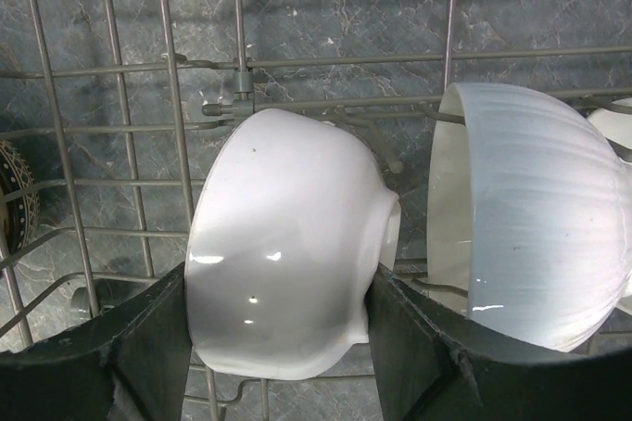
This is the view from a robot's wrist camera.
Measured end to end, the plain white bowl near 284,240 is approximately 8.8 cm.
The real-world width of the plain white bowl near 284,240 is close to 5.9 cm.
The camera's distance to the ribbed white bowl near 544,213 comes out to 11.8 cm.
